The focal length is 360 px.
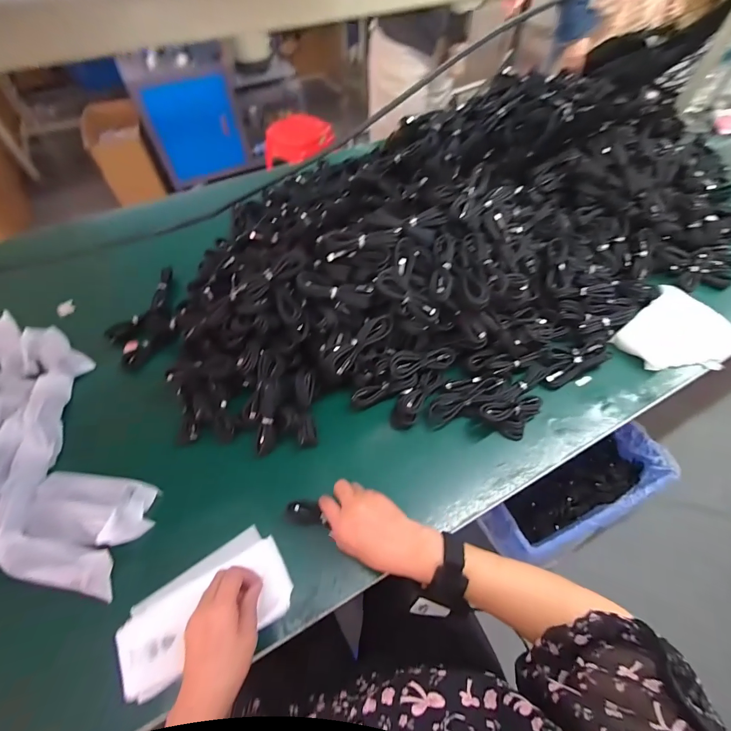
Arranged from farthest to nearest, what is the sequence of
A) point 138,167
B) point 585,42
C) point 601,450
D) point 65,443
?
point 138,167, point 585,42, point 601,450, point 65,443

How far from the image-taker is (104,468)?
1.824 feet

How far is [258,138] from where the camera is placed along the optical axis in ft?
6.995

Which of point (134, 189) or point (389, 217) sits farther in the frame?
point (134, 189)

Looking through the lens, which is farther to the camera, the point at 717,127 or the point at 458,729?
the point at 717,127

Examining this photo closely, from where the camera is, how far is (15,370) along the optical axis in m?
0.601

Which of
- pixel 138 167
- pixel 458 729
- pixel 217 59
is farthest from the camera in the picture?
pixel 138 167

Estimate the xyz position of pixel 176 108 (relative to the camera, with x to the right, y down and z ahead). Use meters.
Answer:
(-0.969, -1.316, 1.831)

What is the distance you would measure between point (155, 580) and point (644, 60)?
5.684ft

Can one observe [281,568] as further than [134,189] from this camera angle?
No

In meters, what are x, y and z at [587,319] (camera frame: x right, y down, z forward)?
(0.394, -0.082, 0.636)

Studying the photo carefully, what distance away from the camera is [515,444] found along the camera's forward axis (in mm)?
557

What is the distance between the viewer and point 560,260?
63.0 cm

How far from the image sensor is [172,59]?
1.759 metres

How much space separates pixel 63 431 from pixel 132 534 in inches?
8.61

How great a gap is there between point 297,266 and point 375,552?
39.9 centimetres

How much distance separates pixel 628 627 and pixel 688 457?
5.511 feet

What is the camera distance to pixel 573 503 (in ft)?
3.310

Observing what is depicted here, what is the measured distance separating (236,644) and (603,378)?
64.6 cm

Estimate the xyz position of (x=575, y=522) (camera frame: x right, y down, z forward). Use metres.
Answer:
(0.577, 0.432, 0.983)

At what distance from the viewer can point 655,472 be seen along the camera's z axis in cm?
103.4

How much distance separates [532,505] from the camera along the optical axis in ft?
3.335

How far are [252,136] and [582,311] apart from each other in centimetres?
220.1
